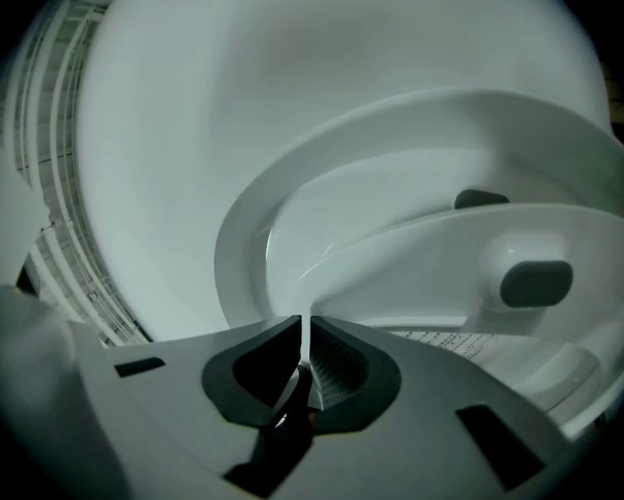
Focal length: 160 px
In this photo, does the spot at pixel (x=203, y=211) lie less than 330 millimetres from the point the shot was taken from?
Yes

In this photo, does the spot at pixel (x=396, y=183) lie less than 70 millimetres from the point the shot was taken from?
No

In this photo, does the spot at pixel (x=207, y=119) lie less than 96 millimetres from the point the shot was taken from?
No

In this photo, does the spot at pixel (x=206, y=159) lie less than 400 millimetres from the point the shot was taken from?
Yes

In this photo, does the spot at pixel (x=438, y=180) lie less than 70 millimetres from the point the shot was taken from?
No

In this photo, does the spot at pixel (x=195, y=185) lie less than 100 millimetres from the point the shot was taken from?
No

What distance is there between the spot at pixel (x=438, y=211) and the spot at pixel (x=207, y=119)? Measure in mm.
283 millimetres

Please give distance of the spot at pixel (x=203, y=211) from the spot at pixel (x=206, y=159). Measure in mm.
70 millimetres

